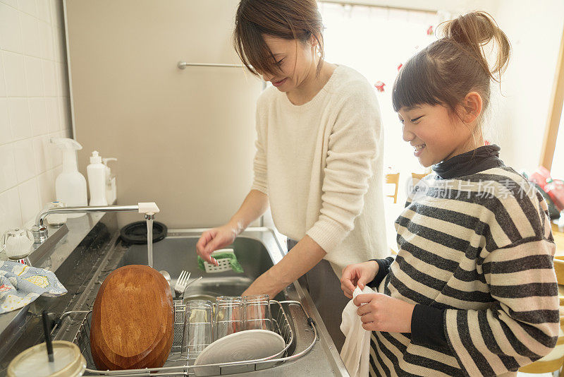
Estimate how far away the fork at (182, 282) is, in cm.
114.9
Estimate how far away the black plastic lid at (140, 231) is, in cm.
141.6
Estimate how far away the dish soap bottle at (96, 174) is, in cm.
133.8
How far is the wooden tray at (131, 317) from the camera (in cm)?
70.3
